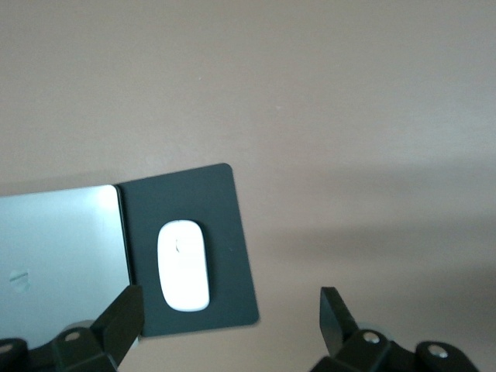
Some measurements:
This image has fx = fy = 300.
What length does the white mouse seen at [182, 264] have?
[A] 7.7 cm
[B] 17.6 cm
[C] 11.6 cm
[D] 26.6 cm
C
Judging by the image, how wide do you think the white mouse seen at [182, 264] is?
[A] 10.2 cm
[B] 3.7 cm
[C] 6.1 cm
C
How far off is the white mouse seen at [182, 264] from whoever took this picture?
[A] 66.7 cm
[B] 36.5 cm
B
